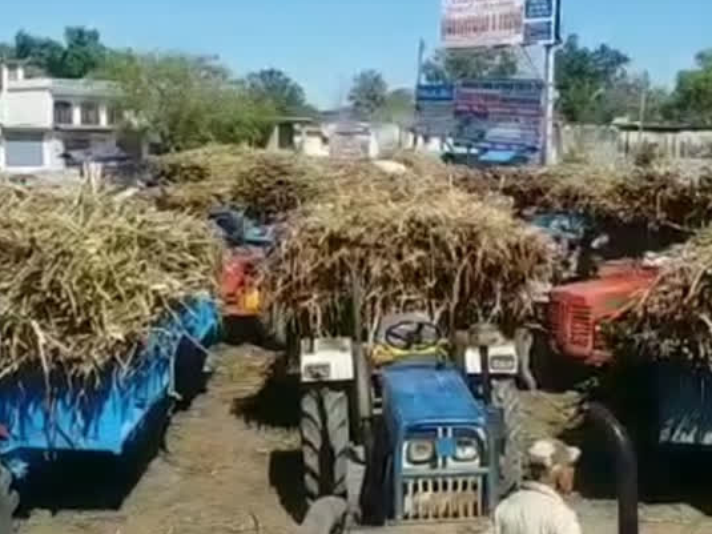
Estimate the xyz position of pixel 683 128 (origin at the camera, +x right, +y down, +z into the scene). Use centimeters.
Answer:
(1700, -719, 6386)

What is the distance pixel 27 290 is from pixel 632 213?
30.1ft

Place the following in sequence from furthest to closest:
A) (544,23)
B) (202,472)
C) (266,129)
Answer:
(266,129)
(544,23)
(202,472)

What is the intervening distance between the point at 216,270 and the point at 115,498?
1.88 meters

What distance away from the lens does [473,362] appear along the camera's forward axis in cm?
828

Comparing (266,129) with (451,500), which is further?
(266,129)

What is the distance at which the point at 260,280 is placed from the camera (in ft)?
34.5

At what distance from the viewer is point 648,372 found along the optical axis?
971 centimetres

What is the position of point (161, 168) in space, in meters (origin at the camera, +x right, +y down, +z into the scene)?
(-3.64, -1.85, 23.44)

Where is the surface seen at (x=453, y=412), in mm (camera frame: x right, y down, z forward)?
(506, 756, 6474)

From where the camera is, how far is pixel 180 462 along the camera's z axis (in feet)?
31.9

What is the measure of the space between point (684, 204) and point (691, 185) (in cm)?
23

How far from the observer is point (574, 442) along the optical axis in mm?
9993

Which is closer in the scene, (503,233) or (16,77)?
(503,233)

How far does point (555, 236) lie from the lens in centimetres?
1589

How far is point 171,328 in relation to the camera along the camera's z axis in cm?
829

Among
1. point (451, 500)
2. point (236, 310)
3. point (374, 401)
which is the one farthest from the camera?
point (236, 310)

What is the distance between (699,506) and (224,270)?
4653mm

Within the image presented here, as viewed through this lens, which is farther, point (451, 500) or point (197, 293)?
point (197, 293)

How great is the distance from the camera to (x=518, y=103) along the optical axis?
142 ft

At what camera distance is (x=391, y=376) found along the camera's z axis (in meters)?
7.45

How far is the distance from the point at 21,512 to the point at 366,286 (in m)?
3.09

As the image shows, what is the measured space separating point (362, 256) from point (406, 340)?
1435mm
